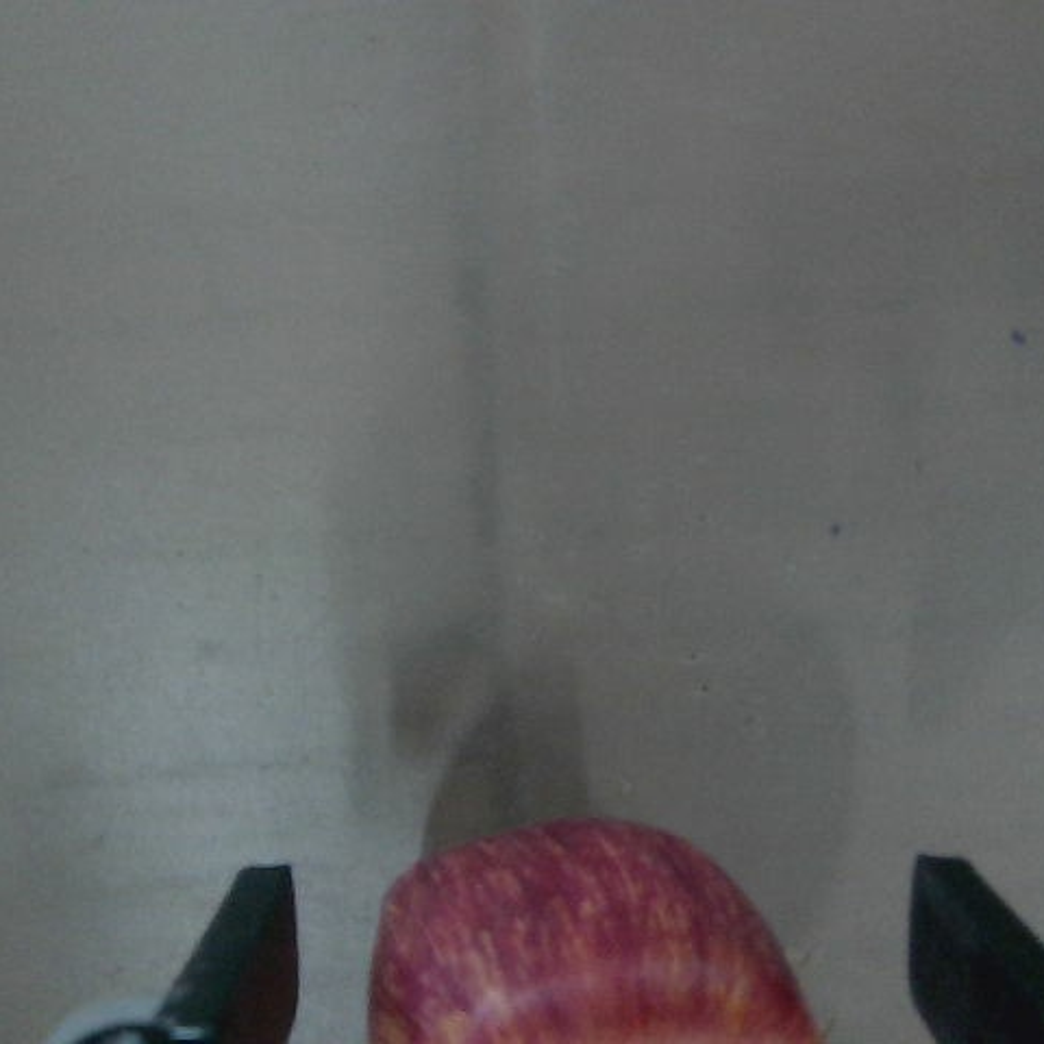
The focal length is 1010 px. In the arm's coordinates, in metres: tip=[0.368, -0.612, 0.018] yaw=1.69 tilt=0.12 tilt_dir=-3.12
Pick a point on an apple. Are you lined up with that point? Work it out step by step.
Apple: pixel (568, 929)
Spot straight below the gripper: (598, 893)
Gap right in the picture ~ -0.007 m
Gap up in the picture ~ 0.010 m (measured in the arm's xy plane; from this camera angle, the point appears below the landing spot)
Picture right, in the arm's axes = (cos(yaw), sin(yaw)) = (cos(1.69), sin(1.69)) = (-0.119, 0.993)
Picture up, in the arm's axes = (-sin(yaw), cos(yaw)) = (-0.993, -0.119)
Move = gap right * picture right + gap up * picture up = -0.007 * (-0.119, 0.993) + 0.010 * (-0.993, -0.119) = (-0.009, -0.008) m
Target = tip + move = (0.368, -0.612) + (-0.009, -0.008) = (0.359, -0.620) m
Length of the move = sqrt((-0.009)**2 + (-0.008)**2) = 0.012 m
Lined up (within 0.02 m)? 0.012 < 0.02, so yes
